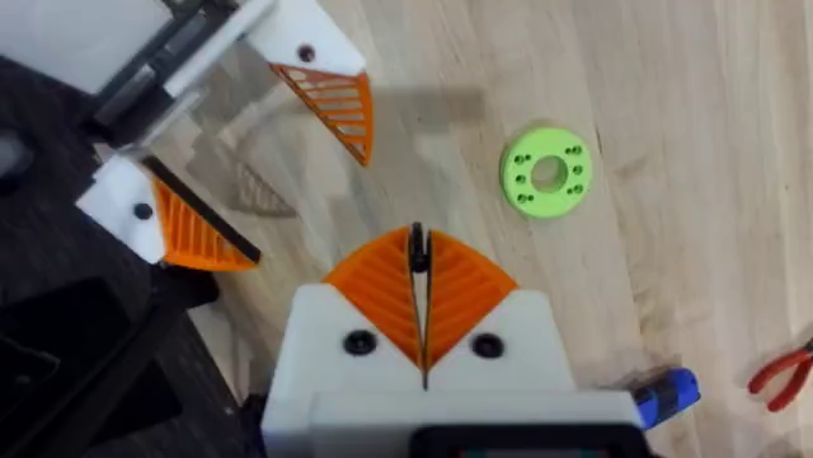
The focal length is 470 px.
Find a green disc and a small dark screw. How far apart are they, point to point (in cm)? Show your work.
Green disc: at (546, 199), depth ≈ 45.6 cm
Small dark screw: at (360, 341), depth ≈ 14.2 cm
Difference in the image plane ≈ 15.9 cm
Depth difference = 45.6 − 14.2 = 31.4 cm
Straight-line distance = √(difference in the image plane² + depth difference²) = √(15.9² + 31.4²) = 35.2 cm
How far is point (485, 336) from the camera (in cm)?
14.2
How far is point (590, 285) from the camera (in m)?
0.51
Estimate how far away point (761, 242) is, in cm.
52.5
